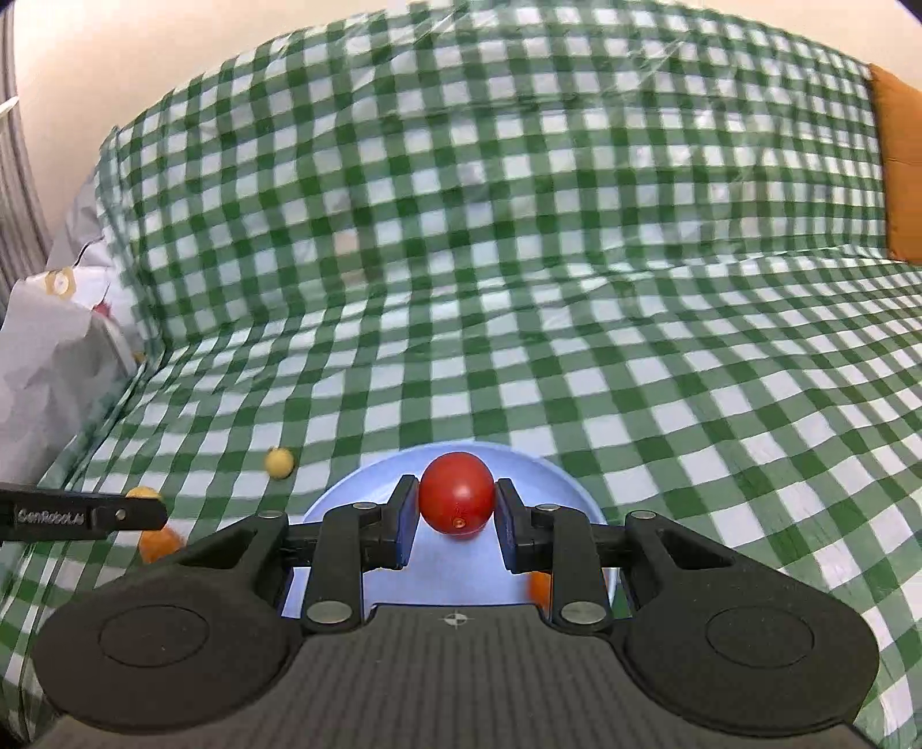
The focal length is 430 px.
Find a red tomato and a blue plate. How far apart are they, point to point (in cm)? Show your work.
Red tomato: at (456, 487), depth ≈ 13.6 cm
Blue plate: at (446, 570), depth ≈ 25.0 cm
Gap across the image ≈ 8.2 cm
Depth gap = 25.0 - 13.6 = 11.4 cm
Straight-line distance = √(gap across the image² + depth gap²) = √(8.2² + 11.4²) = 14.0 cm
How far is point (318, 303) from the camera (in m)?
0.59
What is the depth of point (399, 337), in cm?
49.4
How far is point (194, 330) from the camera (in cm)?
58.6
